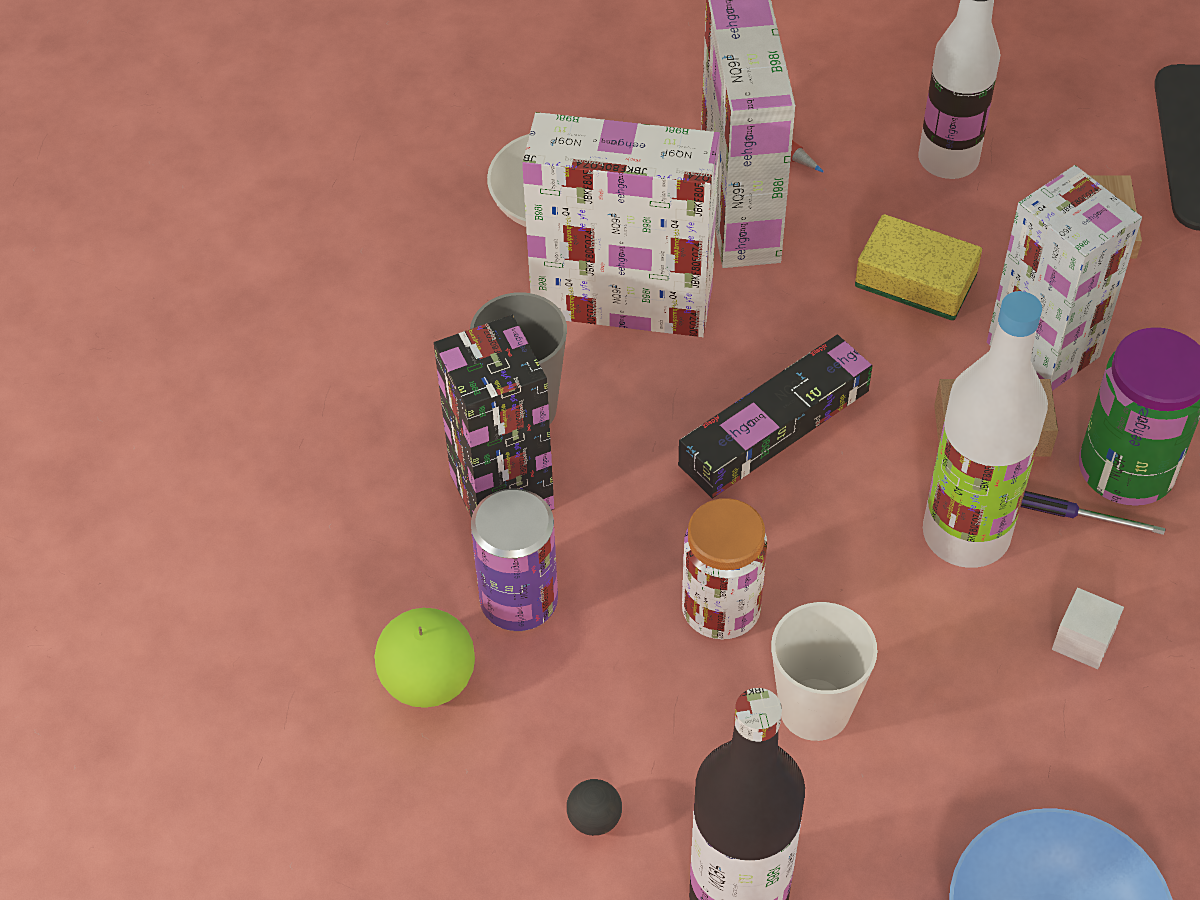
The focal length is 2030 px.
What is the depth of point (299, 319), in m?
1.889
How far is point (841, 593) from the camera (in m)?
1.708
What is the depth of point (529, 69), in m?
2.076
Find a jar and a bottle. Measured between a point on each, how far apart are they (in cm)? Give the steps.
Jar: at (723, 568), depth ≈ 159.3 cm
Bottle: at (988, 443), depth ≈ 157.7 cm
Gap in the image plane ≈ 22.7 cm
Depth gap = 159.3 - 157.7 = 1.6 cm
Total distance = sqrt(gap in the image plane^2 + depth gap^2) = sqrt(22.7^2 + 1.6^2) = 22.8 cm
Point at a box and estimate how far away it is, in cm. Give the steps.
Location: (622, 221)
Opposite edges: (526, 214), (714, 235)
Size in the image = sqrt((714 - 526)^2 + (235 - 214)^2) = 189 px
Physical size ≈ 16.5 cm
Distance from the camera = focal length * physical size / size in the image = 2030 * 16.5 / 189 = 177.2 cm
